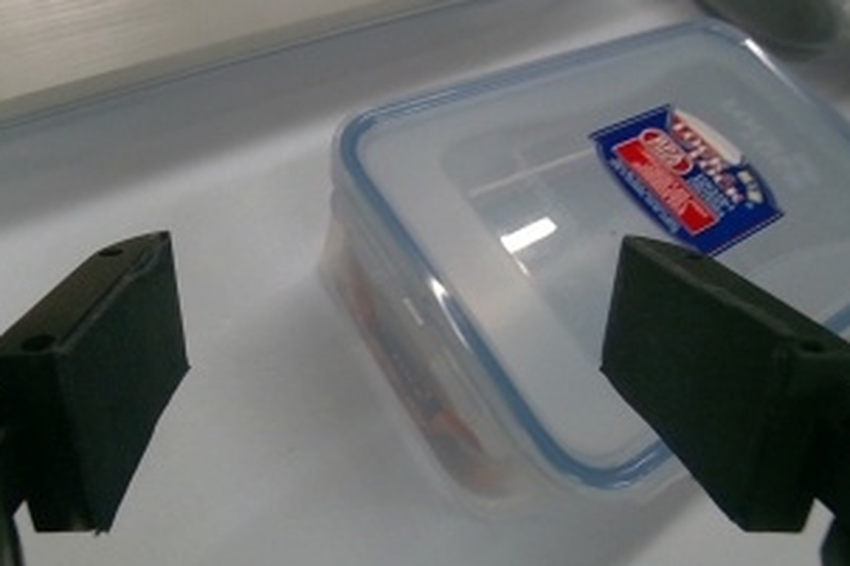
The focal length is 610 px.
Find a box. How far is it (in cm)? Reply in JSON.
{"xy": [651, 136], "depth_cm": 19.4}
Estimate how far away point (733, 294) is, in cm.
8.3
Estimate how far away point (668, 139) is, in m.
0.195
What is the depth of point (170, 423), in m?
0.189
